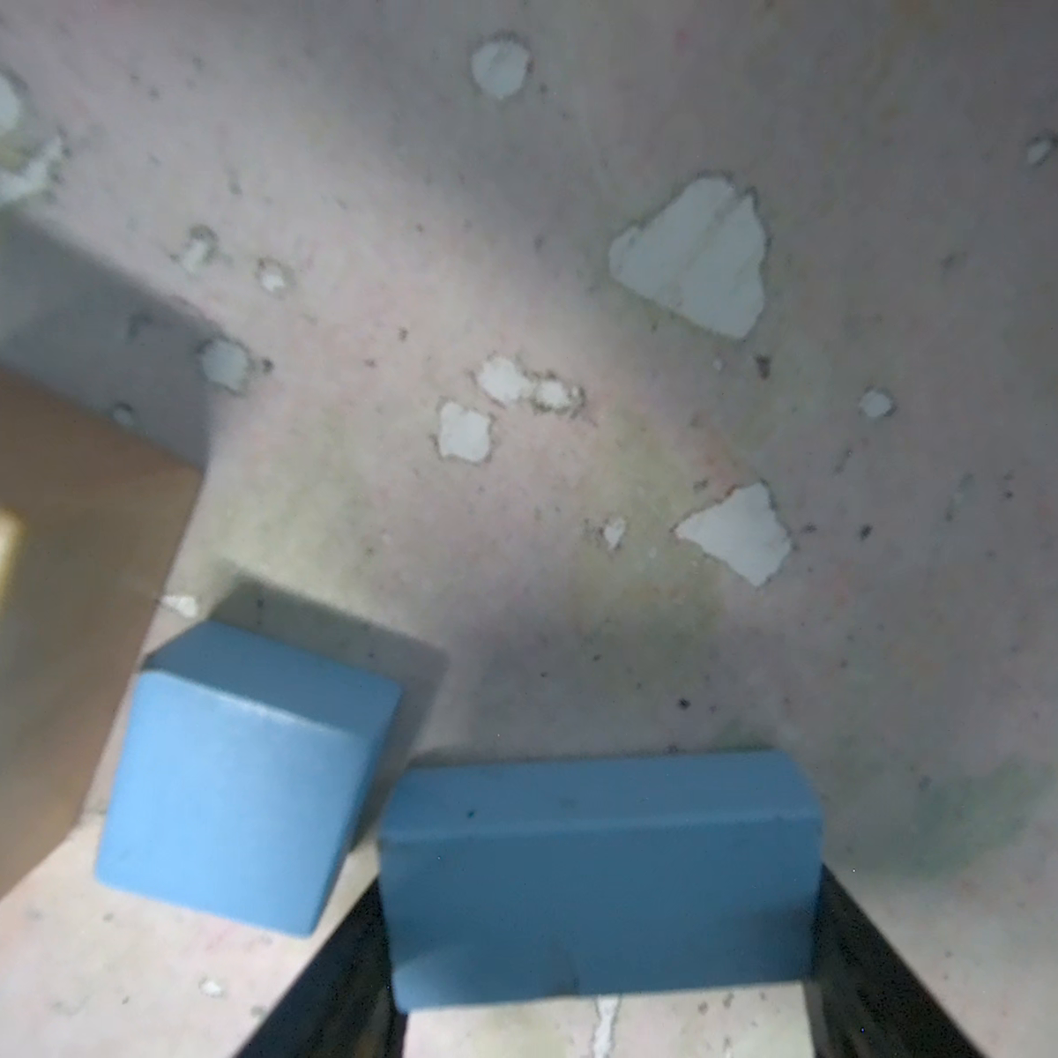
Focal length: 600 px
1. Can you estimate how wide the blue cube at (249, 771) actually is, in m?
0.030 m
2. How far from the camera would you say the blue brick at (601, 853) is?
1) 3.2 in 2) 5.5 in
1) 3.2 in
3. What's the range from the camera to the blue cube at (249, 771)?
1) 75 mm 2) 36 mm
1) 75 mm
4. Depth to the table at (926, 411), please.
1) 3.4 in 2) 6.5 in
1) 3.4 in
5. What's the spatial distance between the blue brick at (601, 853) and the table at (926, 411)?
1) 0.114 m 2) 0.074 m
2) 0.074 m
